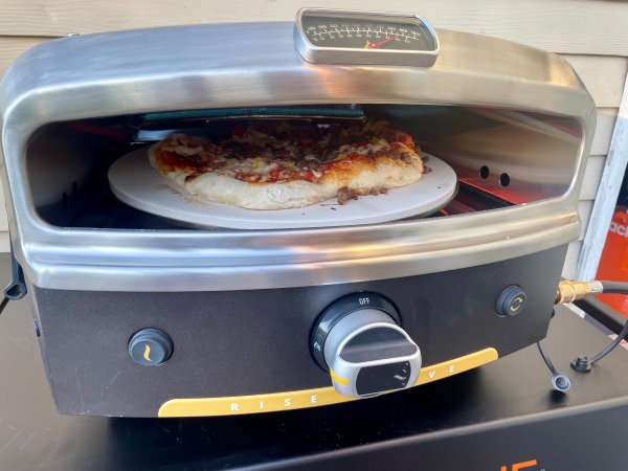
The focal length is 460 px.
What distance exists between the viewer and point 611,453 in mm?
616

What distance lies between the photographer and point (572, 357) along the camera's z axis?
699mm

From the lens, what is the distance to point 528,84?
49 centimetres

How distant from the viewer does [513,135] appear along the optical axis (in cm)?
66

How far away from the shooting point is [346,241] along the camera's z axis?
470mm

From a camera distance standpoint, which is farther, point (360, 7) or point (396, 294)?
point (360, 7)

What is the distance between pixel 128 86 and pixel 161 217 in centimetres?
20

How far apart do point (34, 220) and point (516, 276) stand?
1.72ft

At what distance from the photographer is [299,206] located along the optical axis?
0.56 m

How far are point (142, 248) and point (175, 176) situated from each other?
0.19 m

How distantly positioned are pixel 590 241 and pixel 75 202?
1.55 metres

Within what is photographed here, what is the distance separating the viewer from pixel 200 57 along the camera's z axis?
0.40 meters

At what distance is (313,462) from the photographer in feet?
1.68

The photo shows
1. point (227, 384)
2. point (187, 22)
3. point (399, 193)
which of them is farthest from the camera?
point (187, 22)

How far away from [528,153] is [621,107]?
1034mm

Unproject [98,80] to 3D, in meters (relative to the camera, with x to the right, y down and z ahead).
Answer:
(-0.18, -0.13, 0.39)

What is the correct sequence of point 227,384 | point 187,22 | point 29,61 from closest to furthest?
point 29,61, point 227,384, point 187,22

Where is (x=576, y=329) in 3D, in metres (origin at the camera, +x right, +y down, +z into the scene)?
(0.44, 0.16, 0.78)

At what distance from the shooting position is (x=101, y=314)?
1.47ft

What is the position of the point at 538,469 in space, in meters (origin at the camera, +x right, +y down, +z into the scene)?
(0.29, 0.30, 0.59)

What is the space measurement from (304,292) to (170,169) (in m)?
0.28

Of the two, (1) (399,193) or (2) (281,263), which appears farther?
(1) (399,193)

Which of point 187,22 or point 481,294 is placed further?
point 187,22
